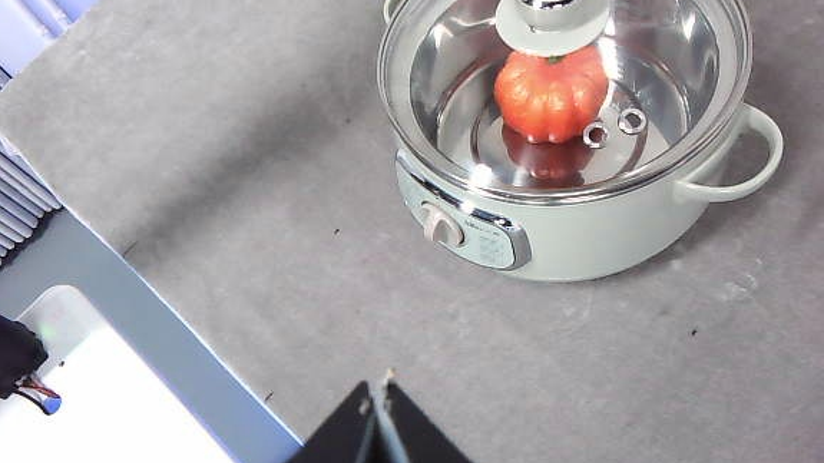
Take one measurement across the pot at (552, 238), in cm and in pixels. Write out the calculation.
True size: about 22.9 cm
Edges: (396, 151), (751, 46)
Size in the image = sqrt((751 - 396)^2 + (151 - 46)^2) = 370 px
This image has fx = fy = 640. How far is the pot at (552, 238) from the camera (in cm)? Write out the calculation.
Depth = focal length * true size / size in the image = 640 * 22.9 / 370 = 39.6 cm
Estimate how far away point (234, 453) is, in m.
0.519
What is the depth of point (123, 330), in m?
0.588
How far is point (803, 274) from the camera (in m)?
0.472
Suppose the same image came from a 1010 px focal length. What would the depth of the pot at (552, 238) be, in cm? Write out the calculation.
Depth = focal length * true size / size in the image = 1010 * 22.9 / 370 = 62.5 cm
